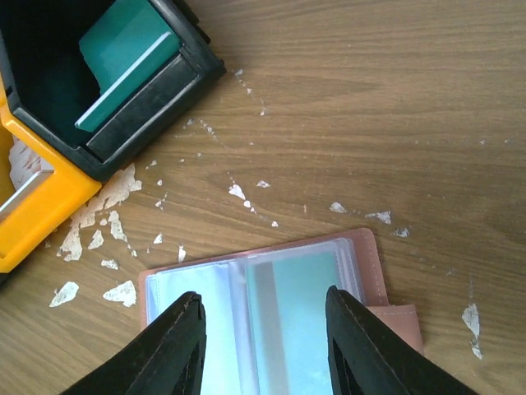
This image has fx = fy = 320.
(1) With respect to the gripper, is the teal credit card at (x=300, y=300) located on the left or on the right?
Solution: Right
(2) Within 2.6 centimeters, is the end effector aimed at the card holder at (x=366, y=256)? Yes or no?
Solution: No
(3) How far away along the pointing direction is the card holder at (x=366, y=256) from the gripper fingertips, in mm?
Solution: Approx. 63 millimeters
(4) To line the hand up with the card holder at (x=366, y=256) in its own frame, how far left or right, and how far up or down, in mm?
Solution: Right: 52 millimeters and down: 27 millimeters
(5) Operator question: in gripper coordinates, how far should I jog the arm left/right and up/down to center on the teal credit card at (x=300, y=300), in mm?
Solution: Right: 18 millimeters and down: 47 millimeters
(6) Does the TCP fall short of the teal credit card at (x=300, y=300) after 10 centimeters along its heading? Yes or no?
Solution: No
